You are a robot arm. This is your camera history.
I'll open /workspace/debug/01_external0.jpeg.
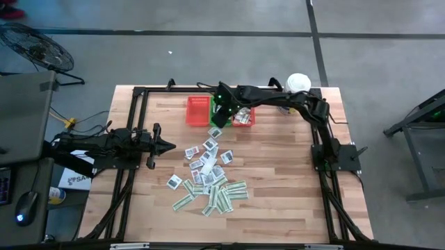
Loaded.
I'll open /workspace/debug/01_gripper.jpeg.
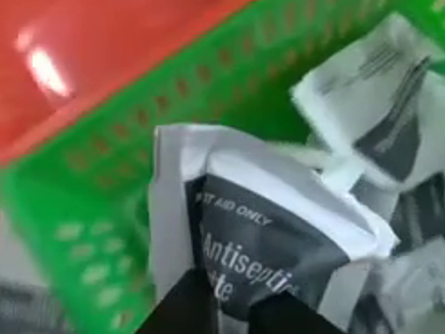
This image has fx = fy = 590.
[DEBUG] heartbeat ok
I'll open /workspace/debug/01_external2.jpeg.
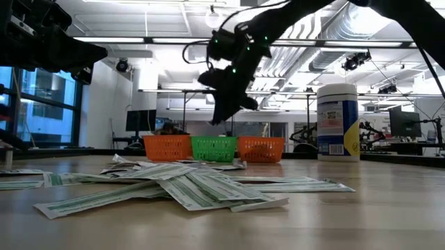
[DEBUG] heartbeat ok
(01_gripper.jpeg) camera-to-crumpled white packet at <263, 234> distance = 9.7 cm
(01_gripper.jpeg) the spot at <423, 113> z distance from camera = 18.9 cm
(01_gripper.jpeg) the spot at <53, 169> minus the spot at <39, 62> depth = -5.0 cm
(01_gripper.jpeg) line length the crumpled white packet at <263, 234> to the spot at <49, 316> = 12.4 cm
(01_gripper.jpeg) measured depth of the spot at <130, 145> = 17.3 cm
